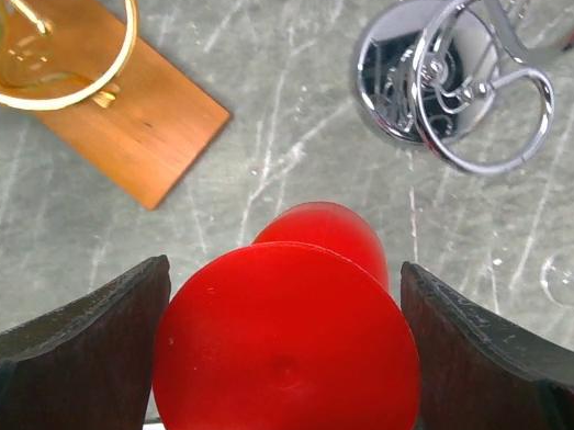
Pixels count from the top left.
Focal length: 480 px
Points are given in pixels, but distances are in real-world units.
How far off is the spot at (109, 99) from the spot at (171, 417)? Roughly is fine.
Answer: 42 centimeters.
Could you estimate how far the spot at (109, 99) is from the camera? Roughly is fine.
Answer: 45 centimeters.
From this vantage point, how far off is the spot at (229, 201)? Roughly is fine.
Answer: 48 centimeters.
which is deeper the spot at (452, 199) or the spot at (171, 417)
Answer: The spot at (452, 199).
